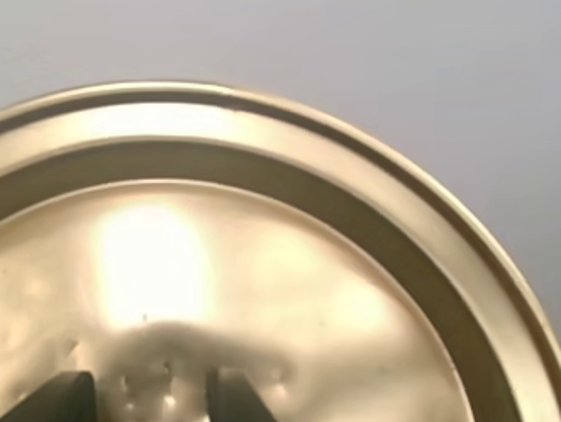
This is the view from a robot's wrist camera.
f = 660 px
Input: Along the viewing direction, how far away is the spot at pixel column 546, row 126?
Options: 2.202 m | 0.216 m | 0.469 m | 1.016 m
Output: 0.469 m
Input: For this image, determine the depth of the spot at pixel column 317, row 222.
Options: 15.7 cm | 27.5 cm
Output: 15.7 cm
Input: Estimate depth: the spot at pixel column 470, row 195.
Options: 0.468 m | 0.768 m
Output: 0.468 m
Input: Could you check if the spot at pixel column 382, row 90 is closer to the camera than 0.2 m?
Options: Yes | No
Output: No
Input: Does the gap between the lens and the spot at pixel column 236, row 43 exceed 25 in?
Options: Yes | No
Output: No
